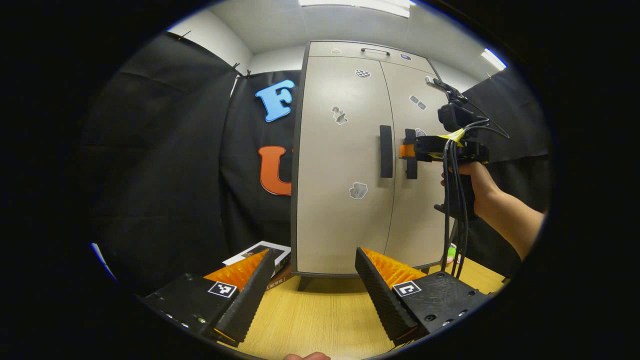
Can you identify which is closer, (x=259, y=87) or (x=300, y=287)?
(x=300, y=287)

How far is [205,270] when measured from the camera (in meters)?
0.547

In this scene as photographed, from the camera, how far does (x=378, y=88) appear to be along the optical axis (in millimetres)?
363

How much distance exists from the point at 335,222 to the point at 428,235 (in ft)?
0.944

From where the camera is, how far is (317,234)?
1.270 feet

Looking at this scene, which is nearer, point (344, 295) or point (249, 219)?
point (344, 295)

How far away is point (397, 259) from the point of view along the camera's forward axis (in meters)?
0.376

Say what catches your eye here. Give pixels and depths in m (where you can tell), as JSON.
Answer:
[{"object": "shoe cabinet", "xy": [350, 165], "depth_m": 0.377}, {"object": "wooden table", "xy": [320, 315]}]

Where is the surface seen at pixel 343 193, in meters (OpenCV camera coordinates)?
(0.058, 0.029, 0.380)

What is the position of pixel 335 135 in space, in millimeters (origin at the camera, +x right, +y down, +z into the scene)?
(39, -132, 376)

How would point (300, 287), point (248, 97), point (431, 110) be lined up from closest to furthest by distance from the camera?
1. point (431, 110)
2. point (300, 287)
3. point (248, 97)

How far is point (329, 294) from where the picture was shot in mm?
404

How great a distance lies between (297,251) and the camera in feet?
1.286

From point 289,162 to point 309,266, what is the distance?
0.570m

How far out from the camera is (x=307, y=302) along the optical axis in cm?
35.6

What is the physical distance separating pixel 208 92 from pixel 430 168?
40.64 inches

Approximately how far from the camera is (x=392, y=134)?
364mm

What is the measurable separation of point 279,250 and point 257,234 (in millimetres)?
328
